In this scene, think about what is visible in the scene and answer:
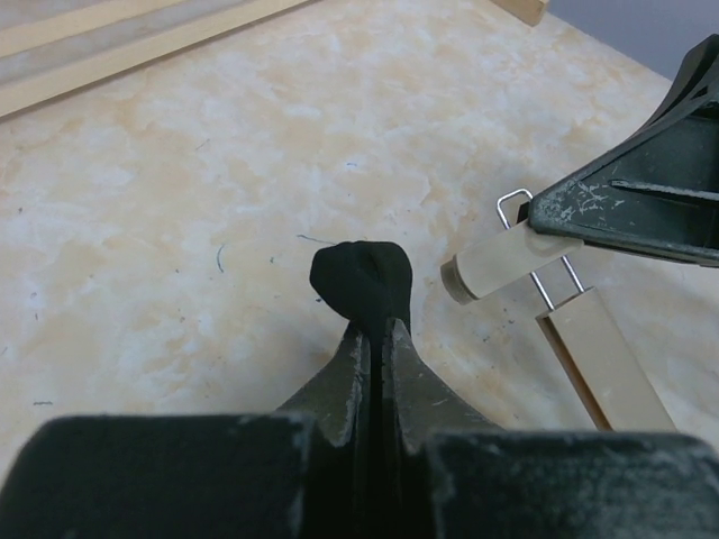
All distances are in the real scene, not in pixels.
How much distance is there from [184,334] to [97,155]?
130mm

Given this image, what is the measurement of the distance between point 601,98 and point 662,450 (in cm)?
45.0

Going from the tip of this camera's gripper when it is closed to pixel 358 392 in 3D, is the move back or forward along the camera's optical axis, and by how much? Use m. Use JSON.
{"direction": "back", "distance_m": 0.058}

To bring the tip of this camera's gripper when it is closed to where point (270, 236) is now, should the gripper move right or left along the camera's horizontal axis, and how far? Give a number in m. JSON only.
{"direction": "left", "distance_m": 0.057}

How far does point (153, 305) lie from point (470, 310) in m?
0.168

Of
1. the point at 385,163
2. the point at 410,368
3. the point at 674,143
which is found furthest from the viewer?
the point at 385,163

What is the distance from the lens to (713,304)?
0.999 ft

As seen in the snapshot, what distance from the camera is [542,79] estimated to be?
0.408m

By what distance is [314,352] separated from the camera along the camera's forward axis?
0.246 metres

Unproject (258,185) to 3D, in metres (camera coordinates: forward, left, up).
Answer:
(0.298, 0.061, 0.051)

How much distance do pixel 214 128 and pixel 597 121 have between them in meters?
0.300

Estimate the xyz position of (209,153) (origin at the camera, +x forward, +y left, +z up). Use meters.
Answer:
(0.305, 0.093, 0.072)

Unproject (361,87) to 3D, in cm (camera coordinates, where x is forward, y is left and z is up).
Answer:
(36.3, -0.2, 13.7)

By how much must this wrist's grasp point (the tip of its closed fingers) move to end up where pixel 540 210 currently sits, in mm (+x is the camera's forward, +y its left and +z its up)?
(43, -67, 43)

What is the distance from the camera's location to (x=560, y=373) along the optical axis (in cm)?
26.1

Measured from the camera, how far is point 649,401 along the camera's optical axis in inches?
7.41

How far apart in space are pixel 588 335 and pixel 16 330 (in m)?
0.255

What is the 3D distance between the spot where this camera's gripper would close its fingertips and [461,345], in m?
0.124

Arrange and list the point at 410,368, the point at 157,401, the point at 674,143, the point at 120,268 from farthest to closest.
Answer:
the point at 120,268 > the point at 157,401 > the point at 674,143 > the point at 410,368

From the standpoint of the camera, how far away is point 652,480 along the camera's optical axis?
0.030 m

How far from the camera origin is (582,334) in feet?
0.633

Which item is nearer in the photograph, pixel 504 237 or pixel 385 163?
pixel 504 237

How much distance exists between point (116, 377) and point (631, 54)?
522 millimetres

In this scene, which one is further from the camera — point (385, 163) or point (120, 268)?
point (385, 163)

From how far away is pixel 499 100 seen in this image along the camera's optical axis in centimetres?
38.3

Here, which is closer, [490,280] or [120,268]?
[490,280]

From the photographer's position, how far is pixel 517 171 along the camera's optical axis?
34.2 cm
